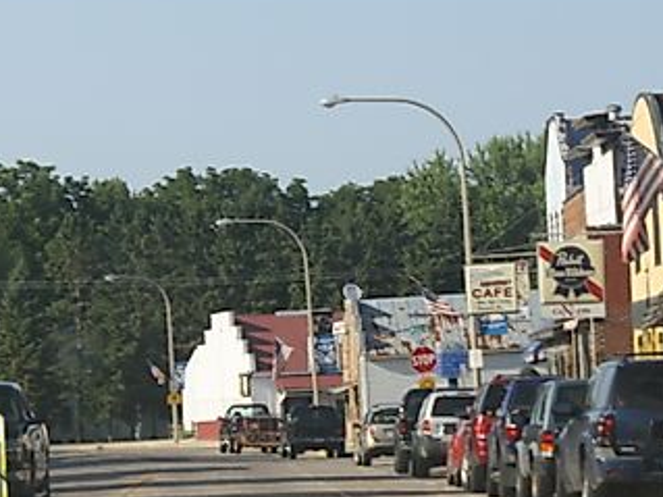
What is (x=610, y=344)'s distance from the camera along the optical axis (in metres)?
77.4

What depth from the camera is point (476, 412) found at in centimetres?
4467

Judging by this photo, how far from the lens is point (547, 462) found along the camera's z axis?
35.3 metres

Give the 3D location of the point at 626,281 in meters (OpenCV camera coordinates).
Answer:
(7.94, 0.89, 75.55)

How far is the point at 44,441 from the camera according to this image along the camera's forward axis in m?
37.6

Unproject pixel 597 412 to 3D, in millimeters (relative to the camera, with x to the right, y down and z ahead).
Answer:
(2993, 1851, 31587)

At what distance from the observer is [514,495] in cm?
3950

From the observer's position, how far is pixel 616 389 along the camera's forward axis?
3133 centimetres

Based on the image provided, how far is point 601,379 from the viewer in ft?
105

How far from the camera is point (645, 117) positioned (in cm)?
6973

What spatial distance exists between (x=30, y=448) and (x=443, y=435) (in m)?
18.7

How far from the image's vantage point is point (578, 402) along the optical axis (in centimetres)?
3498

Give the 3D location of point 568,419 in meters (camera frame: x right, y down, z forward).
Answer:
(2.94, 2.12, 34.78)

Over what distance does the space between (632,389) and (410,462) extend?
24.8m
